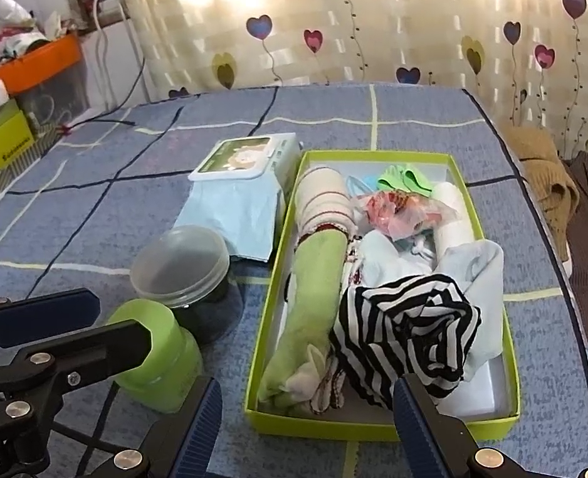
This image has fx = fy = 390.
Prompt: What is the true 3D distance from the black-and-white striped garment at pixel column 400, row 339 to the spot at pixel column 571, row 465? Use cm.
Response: 14.0 cm

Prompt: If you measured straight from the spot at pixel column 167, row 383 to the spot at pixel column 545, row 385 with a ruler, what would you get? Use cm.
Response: 24.3 cm

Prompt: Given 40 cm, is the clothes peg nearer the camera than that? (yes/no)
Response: I don't see the clothes peg anywhere in the frame.

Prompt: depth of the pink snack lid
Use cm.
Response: I'd need a view that shows the pink snack lid, and this one doesn't.

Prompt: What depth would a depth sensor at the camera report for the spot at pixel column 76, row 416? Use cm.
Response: 22.8 cm

